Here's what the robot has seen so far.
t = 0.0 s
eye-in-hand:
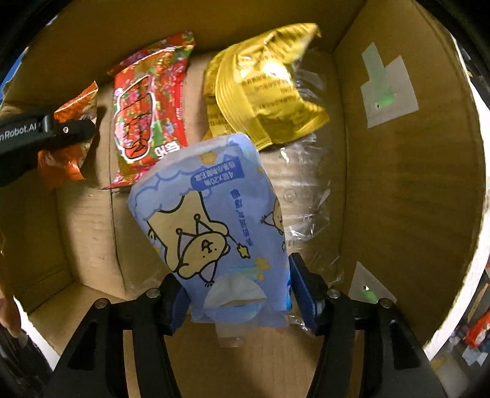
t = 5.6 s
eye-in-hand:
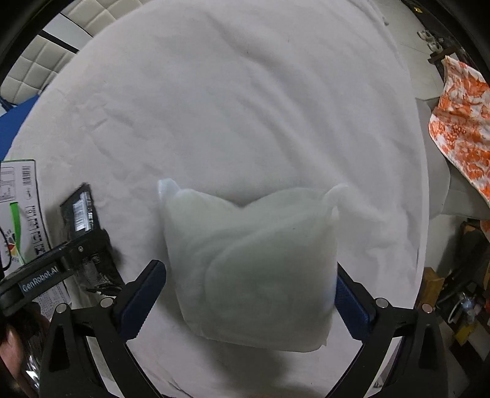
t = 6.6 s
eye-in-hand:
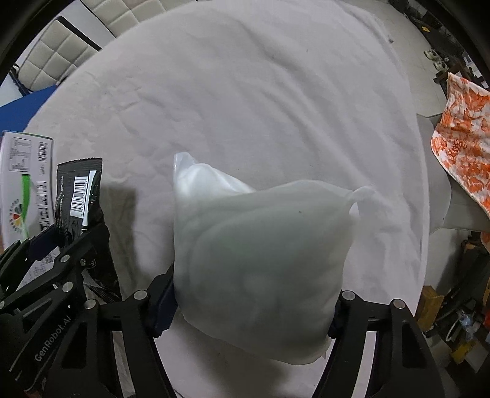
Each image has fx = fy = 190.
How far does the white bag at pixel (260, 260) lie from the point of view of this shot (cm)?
8 cm, roughly.
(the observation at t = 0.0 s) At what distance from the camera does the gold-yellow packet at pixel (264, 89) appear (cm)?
The depth is 8 cm.
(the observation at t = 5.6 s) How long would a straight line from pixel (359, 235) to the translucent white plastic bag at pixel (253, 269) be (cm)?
8 cm or so.
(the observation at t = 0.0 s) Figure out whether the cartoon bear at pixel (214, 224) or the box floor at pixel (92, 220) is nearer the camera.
That would be the cartoon bear.
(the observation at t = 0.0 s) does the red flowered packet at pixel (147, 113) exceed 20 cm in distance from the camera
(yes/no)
No.
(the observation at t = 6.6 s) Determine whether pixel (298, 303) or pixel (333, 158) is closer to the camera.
pixel (298, 303)
